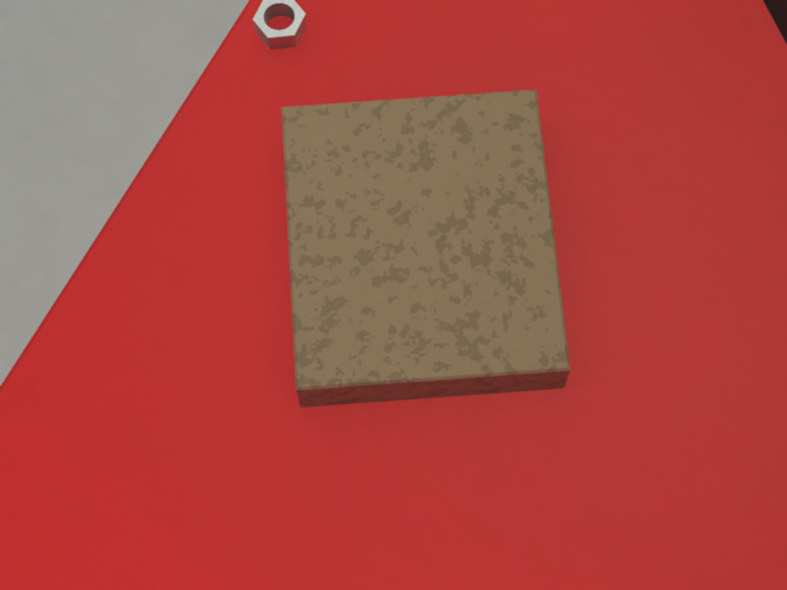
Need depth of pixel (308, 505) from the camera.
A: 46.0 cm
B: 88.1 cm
A
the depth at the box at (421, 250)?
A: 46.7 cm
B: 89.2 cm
A
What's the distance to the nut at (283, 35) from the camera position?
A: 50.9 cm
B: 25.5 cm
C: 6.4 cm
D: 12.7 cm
A
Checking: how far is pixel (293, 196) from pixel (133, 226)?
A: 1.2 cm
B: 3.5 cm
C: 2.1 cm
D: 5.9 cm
D
